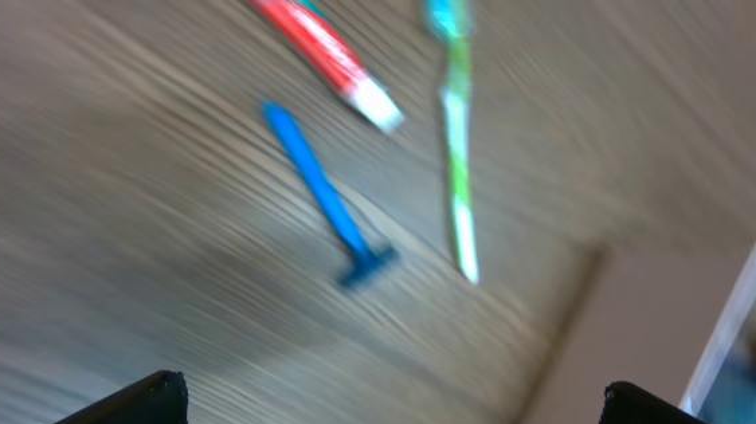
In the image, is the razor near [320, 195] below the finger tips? No.
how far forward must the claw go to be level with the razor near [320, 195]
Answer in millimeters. 165mm more.
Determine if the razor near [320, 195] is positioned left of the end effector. yes
